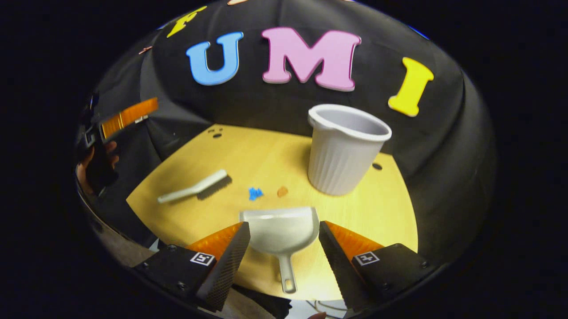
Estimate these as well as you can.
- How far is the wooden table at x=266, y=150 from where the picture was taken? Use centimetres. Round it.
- 61 centimetres
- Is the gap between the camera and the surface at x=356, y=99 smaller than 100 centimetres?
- Yes
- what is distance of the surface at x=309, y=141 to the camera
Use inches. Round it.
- 27 inches
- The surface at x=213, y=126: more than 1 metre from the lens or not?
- No
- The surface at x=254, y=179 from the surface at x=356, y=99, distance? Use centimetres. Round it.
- 53 centimetres
